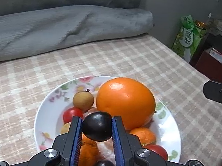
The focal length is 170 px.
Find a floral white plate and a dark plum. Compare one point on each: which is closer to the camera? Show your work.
Floral white plate: pixel (48, 115), depth ≈ 19.4 cm
Dark plum: pixel (97, 126), depth ≈ 11.6 cm
Depths: 11.6 < 19.4
Closer: dark plum
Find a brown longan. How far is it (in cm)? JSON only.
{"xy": [83, 101], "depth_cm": 20.9}
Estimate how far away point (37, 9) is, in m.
0.321
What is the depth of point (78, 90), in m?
0.237
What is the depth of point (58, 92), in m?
0.220
